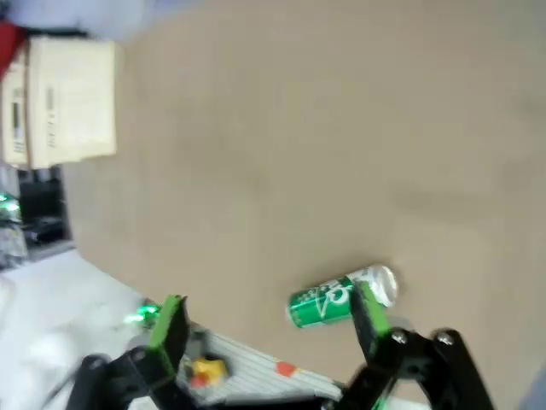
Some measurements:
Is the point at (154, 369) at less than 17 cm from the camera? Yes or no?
Yes

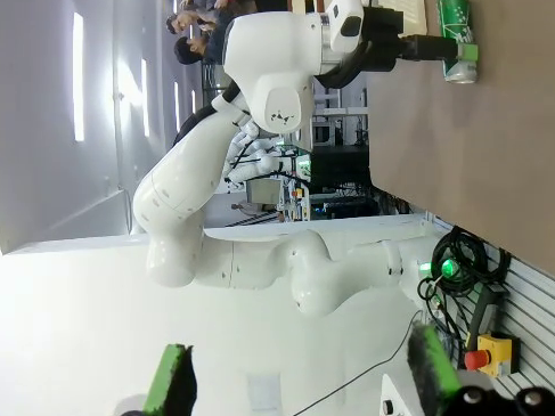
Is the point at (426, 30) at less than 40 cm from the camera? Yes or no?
No

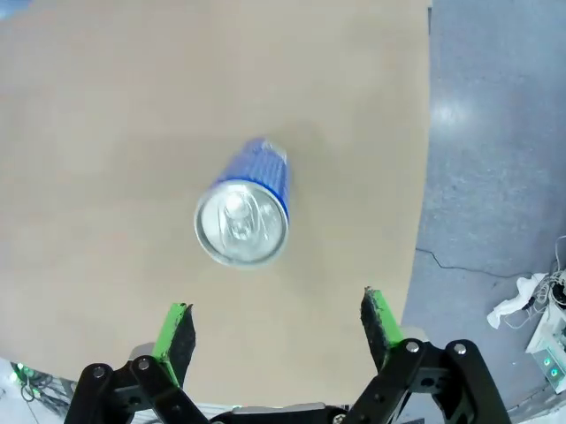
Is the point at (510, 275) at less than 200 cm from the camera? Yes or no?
Yes

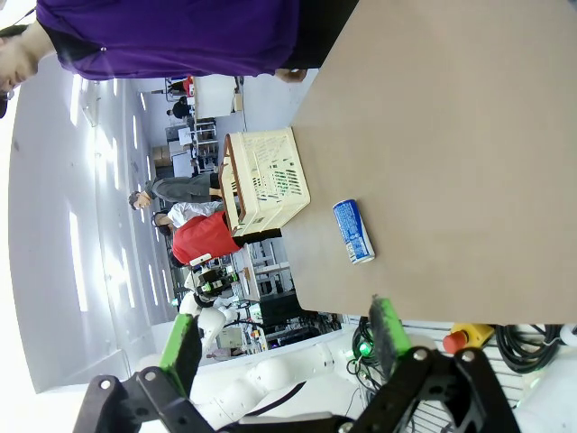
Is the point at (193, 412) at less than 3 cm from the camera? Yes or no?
No

